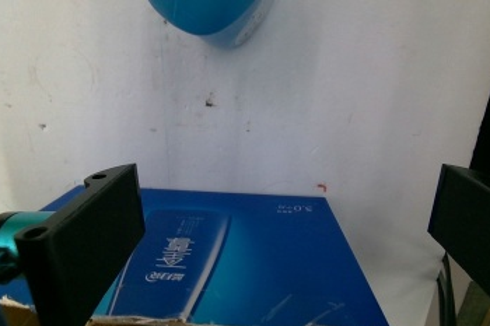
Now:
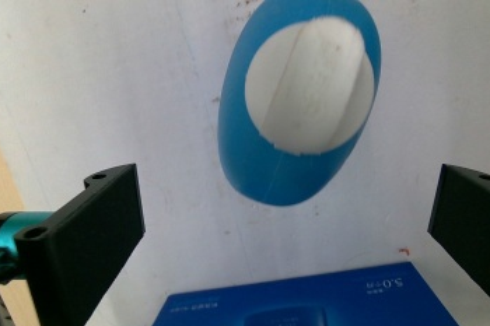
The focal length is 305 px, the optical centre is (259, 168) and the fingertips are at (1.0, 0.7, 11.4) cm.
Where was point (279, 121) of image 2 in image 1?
out of view
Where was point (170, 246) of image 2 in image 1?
[89, 132]
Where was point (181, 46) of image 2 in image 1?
out of view
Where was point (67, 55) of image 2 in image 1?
out of view
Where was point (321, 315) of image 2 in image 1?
[226, 220]
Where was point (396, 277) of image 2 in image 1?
[308, 205]
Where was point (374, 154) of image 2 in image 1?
[315, 82]
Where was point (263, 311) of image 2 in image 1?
[172, 209]
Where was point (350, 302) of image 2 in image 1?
[258, 215]
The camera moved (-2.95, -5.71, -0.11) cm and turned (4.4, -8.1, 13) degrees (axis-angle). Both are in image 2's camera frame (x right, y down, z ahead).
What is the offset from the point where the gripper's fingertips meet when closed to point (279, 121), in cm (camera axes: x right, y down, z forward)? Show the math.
Match in image 1: out of view, so can't triangulate
Estimated depth ≈ 11.3 cm
Right of the camera = (x − centre x) × depth / focal length = (279 − 259) × 11.3 / 305 = 0.7 cm
Down from the camera = (y − centre y) × depth / focal length = (121 − 168) × 11.3 / 305 = -1.7 cm
Offset = (right, down, depth) − fingertips = (0.7, -1.7, 11.3) − (1.0, 0.7, 11.4) = (-0.3, -2.4, -0.1) cm
If I closed now, would that point be between the fingertips? no
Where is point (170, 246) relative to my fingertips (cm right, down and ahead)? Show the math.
Match in image 1: (89, 132)
Lens distortion: small
Corrected for the turn = (89, 132) rotated by (-4.4, 8.1, -13) degrees = (141, 189)
Parallax in y = 189 − 246 = -57 px
Pixels from centre = 189 − 168 = 21 px
Depth = (focal length × move down − pixels from centre × move ahead) / parallax = (305 × (-5.71) − 21 × (-0.11)) / (-57) = (-1741.55 − (-2.31)) / (-57) = -1739.24 / (-57) = 30.5 cm
Right of the camera = (x − centre x) × depth / focal length = (170 − 259) × 30.5 / 305 = -8.9 cm
Down from the camera = (y − centre y) × depth / focal length = (246 − 168) × 30.5 / 305 = 7.8 cm
Offset = (right, down, depth) − fingertips = (-8.9, 7.8, 30.5) − (1.0, 0.7, 11.4) = (-9.9, 7.1, 19.1) cm
If I closed now, would that point be between the fingertips? no
